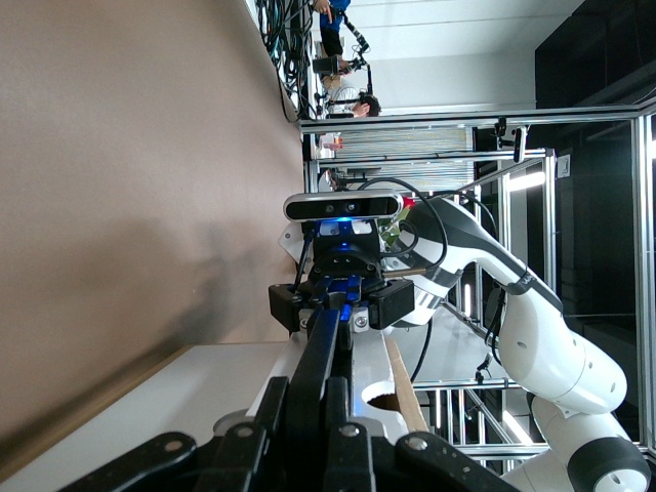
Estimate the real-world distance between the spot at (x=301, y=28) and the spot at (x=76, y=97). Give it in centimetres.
Approximately 97cm.
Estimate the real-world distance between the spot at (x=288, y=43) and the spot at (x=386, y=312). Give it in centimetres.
Approximately 95cm.
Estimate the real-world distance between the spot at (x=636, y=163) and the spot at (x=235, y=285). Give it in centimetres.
Approximately 145cm.
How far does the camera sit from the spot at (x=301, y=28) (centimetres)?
Approximately 107cm.
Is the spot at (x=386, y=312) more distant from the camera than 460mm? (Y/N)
N.
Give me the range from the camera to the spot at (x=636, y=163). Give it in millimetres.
Approximately 1343mm.
